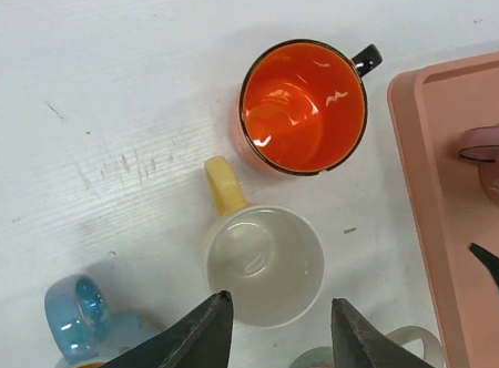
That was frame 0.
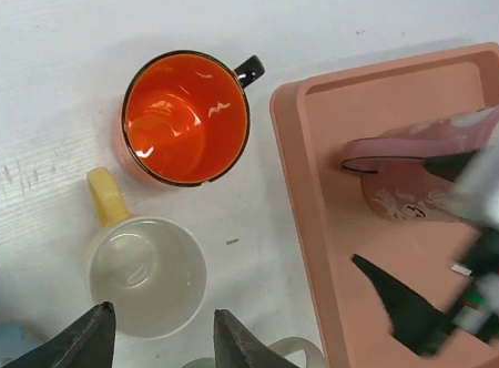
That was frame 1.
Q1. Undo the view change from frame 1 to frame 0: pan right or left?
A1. right

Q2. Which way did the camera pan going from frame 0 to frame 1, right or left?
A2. right

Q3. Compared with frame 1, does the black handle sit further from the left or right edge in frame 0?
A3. left

